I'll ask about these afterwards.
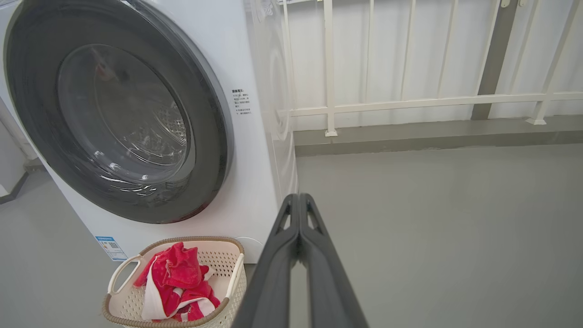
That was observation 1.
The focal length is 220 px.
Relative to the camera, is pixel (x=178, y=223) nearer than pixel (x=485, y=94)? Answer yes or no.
yes

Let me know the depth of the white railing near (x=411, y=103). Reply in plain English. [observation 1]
Measured from the camera, the white railing near (x=411, y=103) is 1.31 meters away.

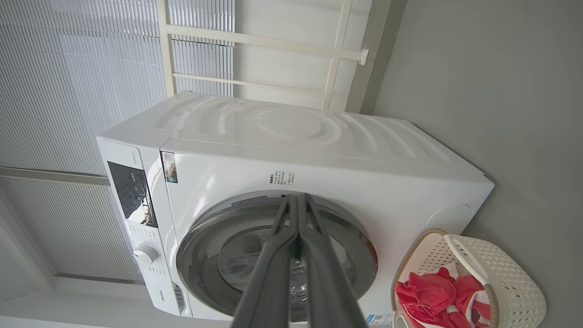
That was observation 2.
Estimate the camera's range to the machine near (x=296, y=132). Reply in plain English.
Relative to the camera, the machine near (x=296, y=132) sits at a depth of 0.58 meters.

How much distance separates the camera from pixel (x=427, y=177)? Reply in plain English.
From where the picture was taken, pixel (x=427, y=177) is about 0.46 meters away.

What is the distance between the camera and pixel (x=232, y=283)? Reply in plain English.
From the lens, pixel (x=232, y=283) is about 0.64 meters away.

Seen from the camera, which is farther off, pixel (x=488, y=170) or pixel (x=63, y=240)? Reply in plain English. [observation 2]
Of pixel (x=488, y=170) and pixel (x=63, y=240), the one with the larger depth is pixel (x=63, y=240).

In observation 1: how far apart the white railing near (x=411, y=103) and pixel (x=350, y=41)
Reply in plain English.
The 3D distance between the white railing near (x=411, y=103) and pixel (x=350, y=41) comes to 0.51 meters.

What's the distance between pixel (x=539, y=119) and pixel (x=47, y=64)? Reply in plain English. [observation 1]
distance from pixel (x=539, y=119) to pixel (x=47, y=64) is roughly 2.09 meters

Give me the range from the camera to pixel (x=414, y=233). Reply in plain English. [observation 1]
The camera is separated from pixel (x=414, y=233) by 0.75 meters.

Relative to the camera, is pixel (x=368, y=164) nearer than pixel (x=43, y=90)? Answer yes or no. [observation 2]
yes

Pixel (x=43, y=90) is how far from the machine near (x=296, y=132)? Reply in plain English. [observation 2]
distance from the machine near (x=296, y=132) to pixel (x=43, y=90) is roughly 1.96 meters

